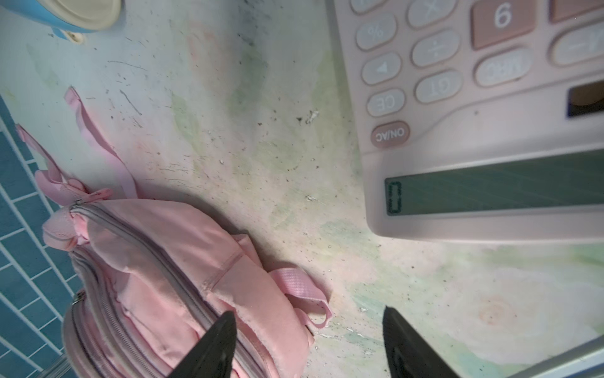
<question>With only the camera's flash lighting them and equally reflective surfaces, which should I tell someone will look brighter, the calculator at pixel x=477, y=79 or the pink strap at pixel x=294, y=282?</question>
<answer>The calculator</answer>
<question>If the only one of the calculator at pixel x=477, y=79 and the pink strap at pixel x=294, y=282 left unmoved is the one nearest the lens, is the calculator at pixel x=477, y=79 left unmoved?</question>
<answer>Yes</answer>
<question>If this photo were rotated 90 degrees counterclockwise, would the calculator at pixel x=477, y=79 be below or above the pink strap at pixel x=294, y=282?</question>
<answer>Above</answer>
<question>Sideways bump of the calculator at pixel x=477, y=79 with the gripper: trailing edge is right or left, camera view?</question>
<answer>Left</answer>
